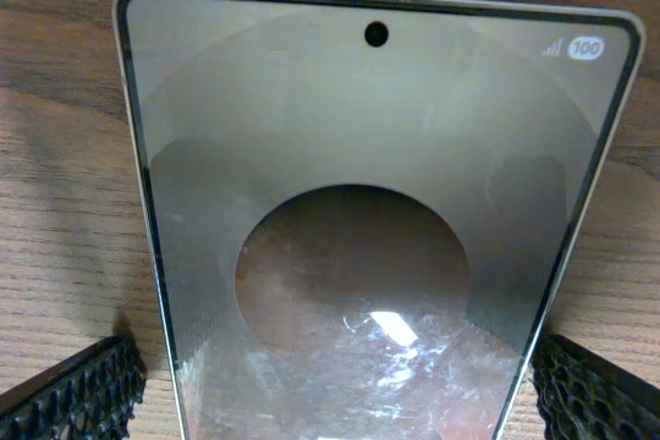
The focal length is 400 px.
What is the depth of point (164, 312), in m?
0.085
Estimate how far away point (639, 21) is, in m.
0.065
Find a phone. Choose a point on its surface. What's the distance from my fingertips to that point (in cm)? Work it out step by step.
Where the fingertips would meet: pixel (330, 361), depth ≈ 9.5 cm
Phone: pixel (373, 135), depth ≈ 6.8 cm
Ahead = object depth - fingertip depth = 6.8 - 9.5 = -2.7 cm
Right of the fingertips ≈ 0.8 cm
Down from the fingertips ≈ -4.8 cm
Straight-line distance = √(ahead² + right² + down²) = √((-2.7)² + 0.8² + (-4.8)²) = 5.6 cm
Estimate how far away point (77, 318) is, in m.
0.092
